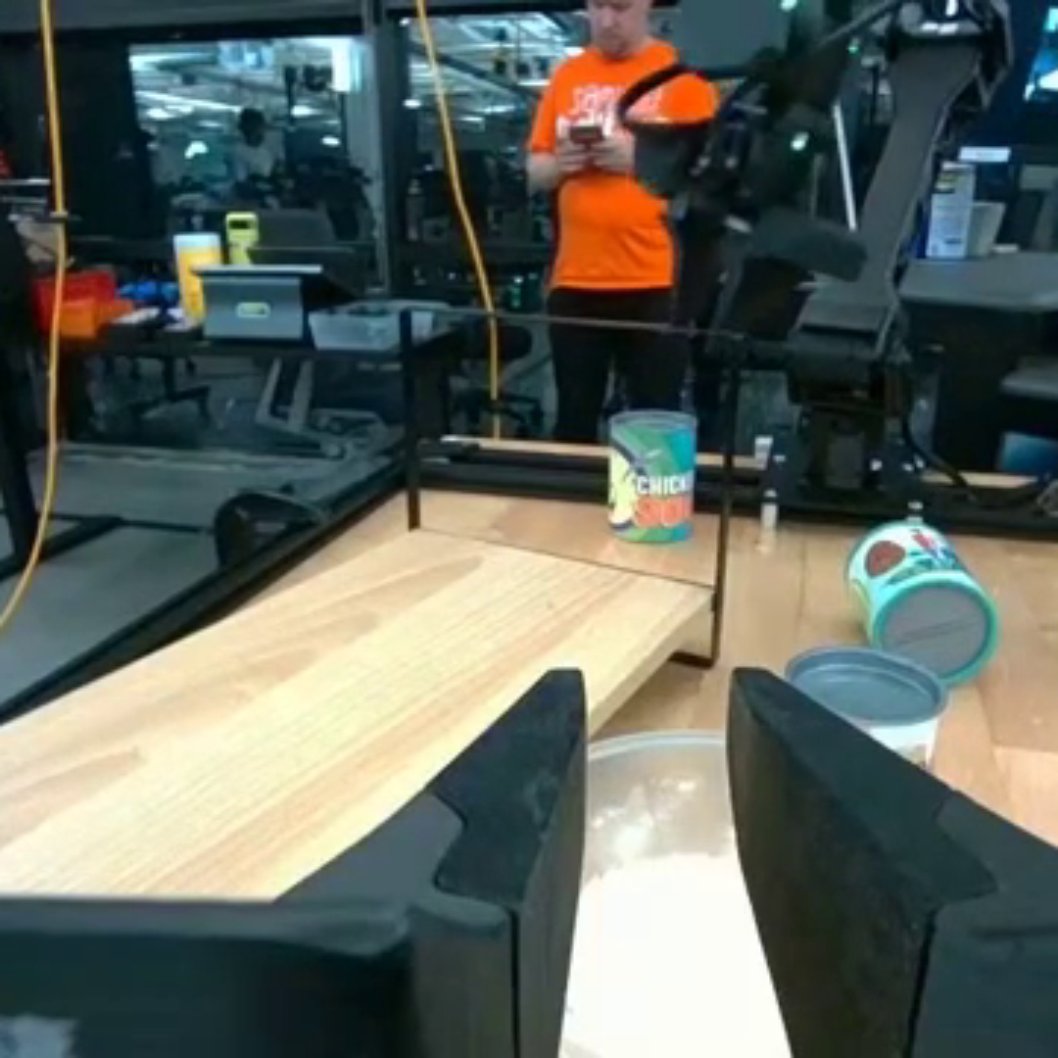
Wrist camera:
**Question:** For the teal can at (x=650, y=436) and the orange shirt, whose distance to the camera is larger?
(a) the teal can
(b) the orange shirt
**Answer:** (b) the orange shirt

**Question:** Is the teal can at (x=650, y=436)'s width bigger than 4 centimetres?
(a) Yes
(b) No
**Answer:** (a) Yes

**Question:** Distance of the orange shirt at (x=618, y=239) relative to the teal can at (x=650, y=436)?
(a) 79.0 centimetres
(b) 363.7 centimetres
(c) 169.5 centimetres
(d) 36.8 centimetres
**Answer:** (c) 169.5 centimetres

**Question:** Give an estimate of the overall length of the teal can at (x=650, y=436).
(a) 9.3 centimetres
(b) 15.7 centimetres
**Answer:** (a) 9.3 centimetres

